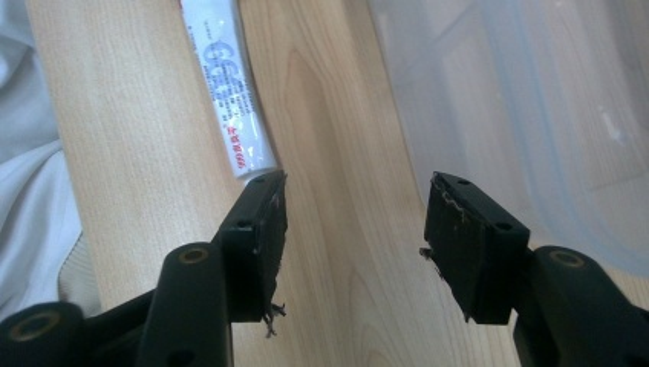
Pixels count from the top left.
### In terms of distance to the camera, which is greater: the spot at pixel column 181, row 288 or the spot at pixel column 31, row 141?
spot at pixel column 31, row 141

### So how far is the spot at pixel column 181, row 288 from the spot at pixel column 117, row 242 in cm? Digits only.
13.1

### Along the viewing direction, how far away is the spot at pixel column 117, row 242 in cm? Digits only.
16.7

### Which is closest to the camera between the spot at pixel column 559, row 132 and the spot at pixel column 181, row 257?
spot at pixel column 181, row 257

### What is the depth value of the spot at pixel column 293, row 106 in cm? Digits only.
18.5

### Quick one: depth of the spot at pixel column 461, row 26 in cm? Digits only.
20.4

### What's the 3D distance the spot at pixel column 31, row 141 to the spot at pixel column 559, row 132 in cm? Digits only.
34.0

